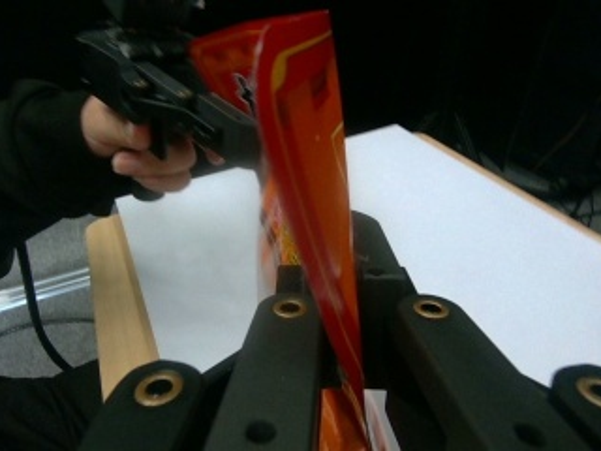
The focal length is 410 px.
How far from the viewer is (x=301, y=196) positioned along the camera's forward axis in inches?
2.44

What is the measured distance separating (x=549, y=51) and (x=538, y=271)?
1.121 meters

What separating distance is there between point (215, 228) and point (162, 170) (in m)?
0.252

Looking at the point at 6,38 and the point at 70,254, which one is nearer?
the point at 6,38

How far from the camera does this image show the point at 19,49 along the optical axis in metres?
0.968

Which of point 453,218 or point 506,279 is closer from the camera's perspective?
point 506,279

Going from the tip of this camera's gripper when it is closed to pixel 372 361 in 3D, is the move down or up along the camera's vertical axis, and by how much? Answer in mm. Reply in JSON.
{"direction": "down", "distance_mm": 21}

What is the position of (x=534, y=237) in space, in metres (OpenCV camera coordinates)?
(0.282, 0.015, 0.494)

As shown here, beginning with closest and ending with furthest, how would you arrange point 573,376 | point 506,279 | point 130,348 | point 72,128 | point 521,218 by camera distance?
point 573,376, point 72,128, point 130,348, point 506,279, point 521,218

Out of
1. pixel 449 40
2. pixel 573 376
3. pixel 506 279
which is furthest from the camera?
pixel 449 40

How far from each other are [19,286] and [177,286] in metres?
1.239

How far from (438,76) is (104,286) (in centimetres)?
147.8

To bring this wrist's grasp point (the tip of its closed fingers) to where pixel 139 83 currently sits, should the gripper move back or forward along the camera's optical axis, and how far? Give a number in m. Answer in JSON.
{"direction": "forward", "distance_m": 0.095}

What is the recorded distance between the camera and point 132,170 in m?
0.274

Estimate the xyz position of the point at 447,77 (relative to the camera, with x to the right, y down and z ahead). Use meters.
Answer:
(0.552, -0.553, 1.531)

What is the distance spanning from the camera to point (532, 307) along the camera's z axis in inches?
16.11

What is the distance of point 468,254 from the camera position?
0.475m

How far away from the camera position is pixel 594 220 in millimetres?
1536

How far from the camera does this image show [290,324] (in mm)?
71

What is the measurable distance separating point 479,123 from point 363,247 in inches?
65.79

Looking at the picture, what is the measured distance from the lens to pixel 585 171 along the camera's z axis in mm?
1535

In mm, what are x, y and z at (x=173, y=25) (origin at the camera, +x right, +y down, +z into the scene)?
(-80, -127, 256)

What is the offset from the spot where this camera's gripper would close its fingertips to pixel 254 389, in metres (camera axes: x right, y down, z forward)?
(-0.014, 0.016, -0.057)

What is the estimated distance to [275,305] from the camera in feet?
0.253

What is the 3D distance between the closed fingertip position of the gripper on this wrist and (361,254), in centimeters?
2.2

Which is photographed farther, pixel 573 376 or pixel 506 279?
pixel 506 279

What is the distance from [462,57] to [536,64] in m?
0.270
